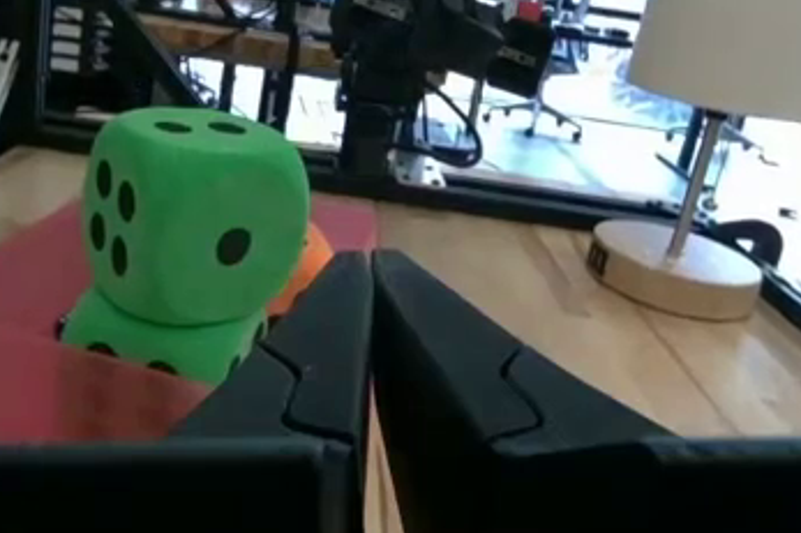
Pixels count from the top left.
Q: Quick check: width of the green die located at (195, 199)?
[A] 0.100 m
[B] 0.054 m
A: A
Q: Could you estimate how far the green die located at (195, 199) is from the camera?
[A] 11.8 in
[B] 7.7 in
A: A
